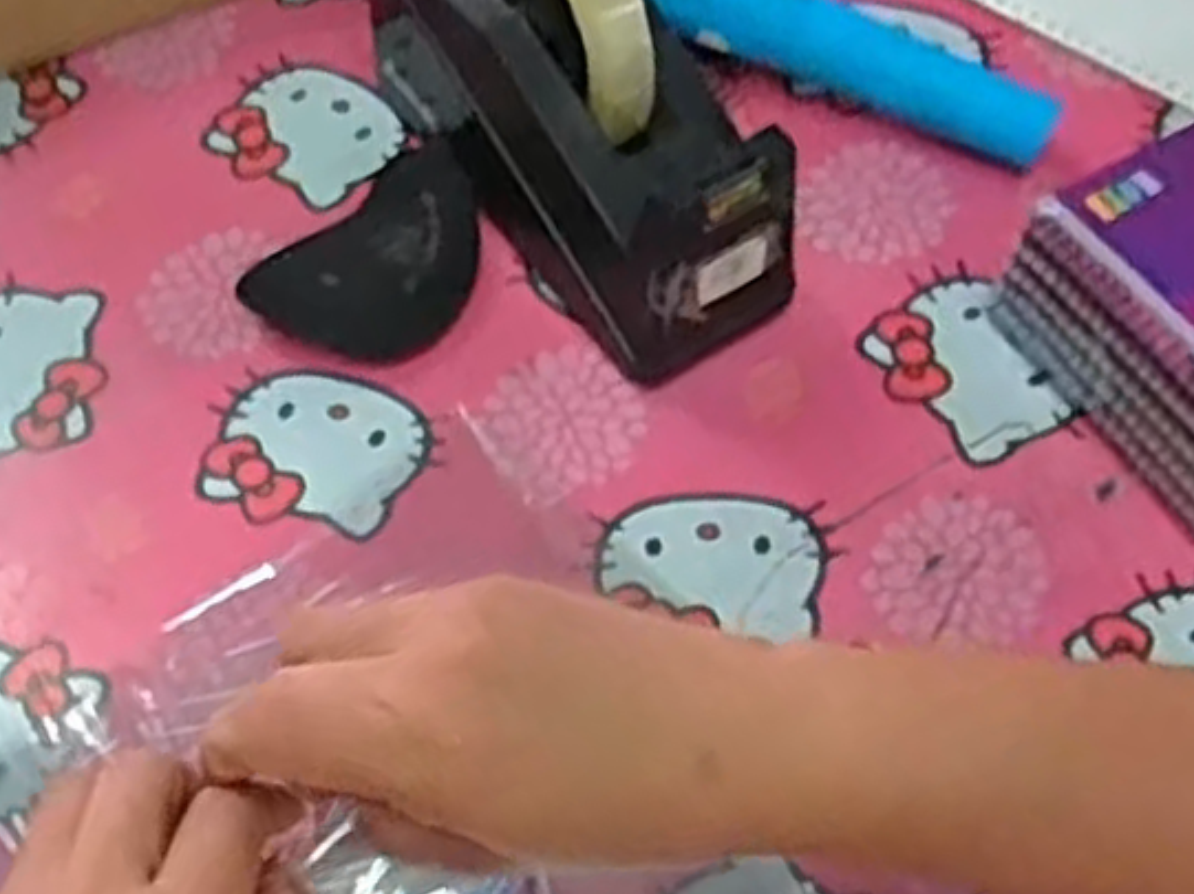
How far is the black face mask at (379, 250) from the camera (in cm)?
58.6
